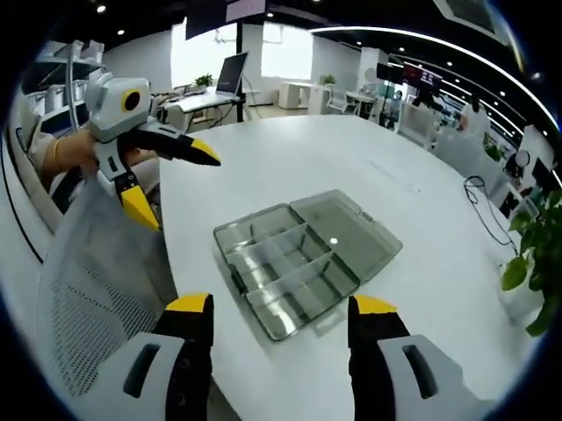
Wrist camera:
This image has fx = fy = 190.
1. Depth estimate for the point at <147, 305>, please. Answer in centimeters. Round it.
17 centimeters.
2. Out of the point at <153, 268> and the point at <191, 165>, which is closer in?
The point at <153, 268>.
3. Compared with the point at <349, 288>, is the point at <202, 235> closer to the camera? Answer yes or no.
No.
4. Depth estimate for the point at <228, 128>, please. Answer in centimeters. Round it.
69 centimeters.
5. What depth would a depth sensor at the camera report for the point at <133, 178> in centimeters? Round it.
15 centimeters.
6. need distance the point at <133, 178> to the point at <202, 235>
Answer in centimeters. Round it.
15 centimeters.
